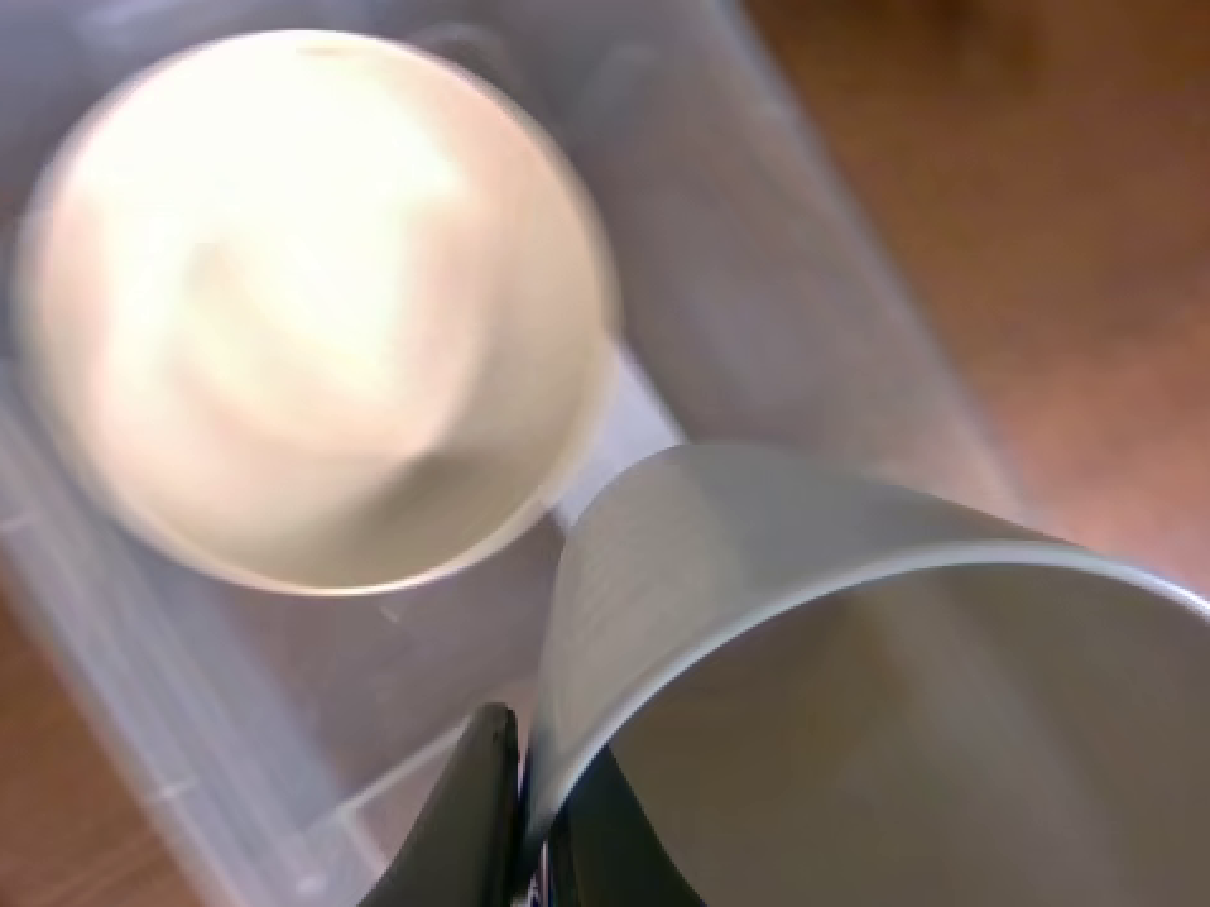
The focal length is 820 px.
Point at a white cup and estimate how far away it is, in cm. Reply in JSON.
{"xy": [317, 281], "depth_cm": 34.0}
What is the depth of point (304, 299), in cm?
33.8
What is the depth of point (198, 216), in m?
0.32
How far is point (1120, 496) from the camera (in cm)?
45.0
